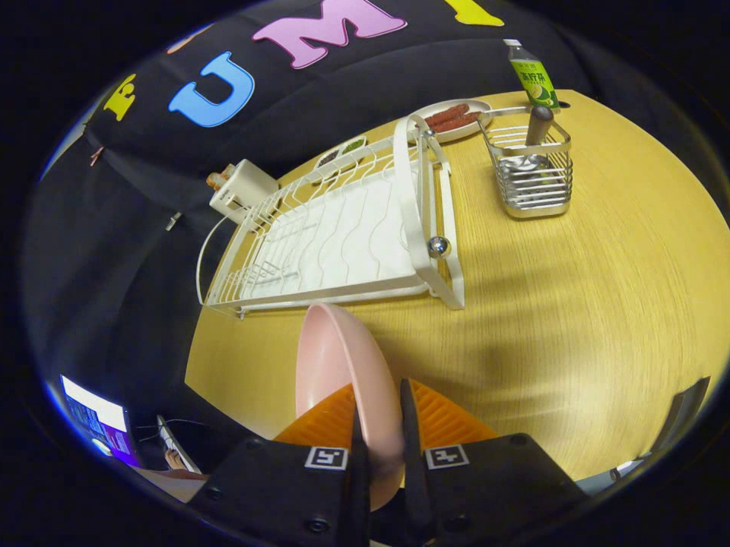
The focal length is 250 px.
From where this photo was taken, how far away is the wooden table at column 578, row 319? 14.1 cm.
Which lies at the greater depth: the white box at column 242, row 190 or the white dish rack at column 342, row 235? My answer is the white box.
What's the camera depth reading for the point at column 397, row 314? 24.9 cm or so.
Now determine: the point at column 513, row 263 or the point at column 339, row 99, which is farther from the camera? Probably the point at column 339, row 99.
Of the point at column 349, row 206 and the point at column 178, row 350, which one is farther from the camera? I think the point at column 178, row 350.
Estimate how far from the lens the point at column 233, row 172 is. I'd say 55.6 cm.
